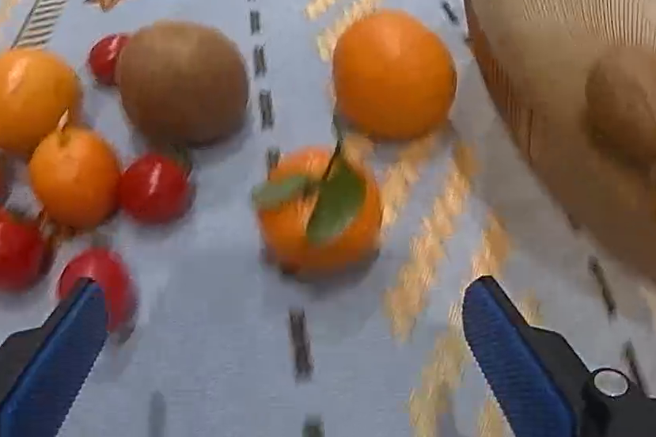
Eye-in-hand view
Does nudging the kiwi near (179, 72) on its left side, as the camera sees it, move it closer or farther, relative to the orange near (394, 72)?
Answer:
closer
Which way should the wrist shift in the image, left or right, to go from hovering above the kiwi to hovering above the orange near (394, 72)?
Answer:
right
